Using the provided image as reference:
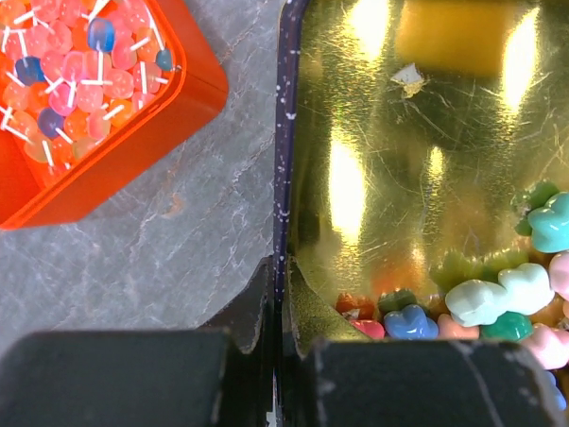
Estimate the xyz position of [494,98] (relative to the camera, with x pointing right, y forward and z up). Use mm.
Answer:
(81, 143, 44)

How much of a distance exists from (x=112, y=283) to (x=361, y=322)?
209mm

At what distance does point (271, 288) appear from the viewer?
0.353 ft

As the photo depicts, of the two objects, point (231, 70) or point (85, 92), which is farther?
point (85, 92)

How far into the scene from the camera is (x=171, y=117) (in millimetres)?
220

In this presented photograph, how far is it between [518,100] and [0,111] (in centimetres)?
36.3

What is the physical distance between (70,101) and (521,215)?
30.0cm

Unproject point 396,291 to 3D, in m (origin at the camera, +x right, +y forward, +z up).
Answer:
(0.051, 0.170, -0.036)

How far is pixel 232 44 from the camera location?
246 mm

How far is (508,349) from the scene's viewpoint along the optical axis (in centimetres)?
3.4

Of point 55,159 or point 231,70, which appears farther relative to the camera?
point 55,159

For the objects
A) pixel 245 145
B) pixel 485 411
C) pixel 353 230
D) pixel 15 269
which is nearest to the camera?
pixel 485 411

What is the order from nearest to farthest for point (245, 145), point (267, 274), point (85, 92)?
point (267, 274) < point (245, 145) < point (85, 92)

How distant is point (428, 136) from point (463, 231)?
0.045m

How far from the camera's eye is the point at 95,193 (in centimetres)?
26.5

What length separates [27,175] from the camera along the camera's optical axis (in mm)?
297

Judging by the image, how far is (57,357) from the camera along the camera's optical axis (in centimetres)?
3.3

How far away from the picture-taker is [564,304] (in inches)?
6.59

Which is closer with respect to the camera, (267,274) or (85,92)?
(267,274)

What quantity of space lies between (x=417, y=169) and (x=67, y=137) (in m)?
0.255

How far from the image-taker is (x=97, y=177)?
242mm

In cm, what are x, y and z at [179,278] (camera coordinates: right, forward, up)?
(-7.8, 27.2, -4.8)

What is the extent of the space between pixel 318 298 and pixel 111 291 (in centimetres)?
24.5
